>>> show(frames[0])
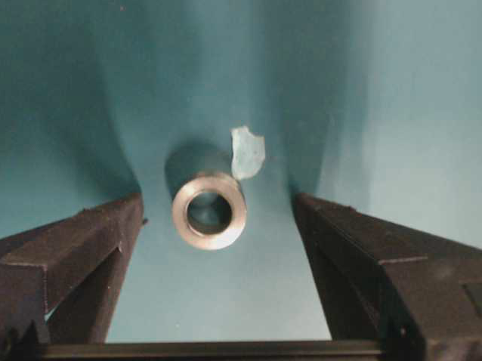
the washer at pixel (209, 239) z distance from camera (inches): 6.5
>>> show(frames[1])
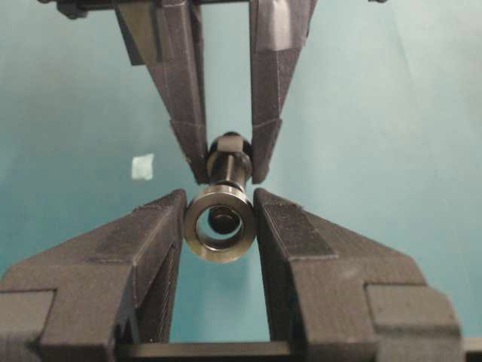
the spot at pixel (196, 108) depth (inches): 6.0
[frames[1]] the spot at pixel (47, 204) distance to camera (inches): 10.0
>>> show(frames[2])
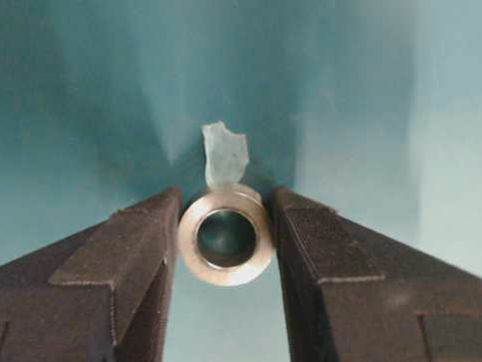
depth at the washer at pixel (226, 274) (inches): 6.8
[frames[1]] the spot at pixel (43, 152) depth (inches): 10.6
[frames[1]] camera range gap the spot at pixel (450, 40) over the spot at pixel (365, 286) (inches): 10.7
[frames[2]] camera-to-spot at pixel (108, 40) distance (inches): 6.4
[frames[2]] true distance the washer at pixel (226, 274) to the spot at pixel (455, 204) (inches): 2.5
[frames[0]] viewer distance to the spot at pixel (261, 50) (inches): 6.2
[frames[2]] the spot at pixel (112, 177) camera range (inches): 6.7
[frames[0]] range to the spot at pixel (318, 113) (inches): 6.4
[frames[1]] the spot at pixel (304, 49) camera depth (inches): 12.9
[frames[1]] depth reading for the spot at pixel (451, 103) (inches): 12.4
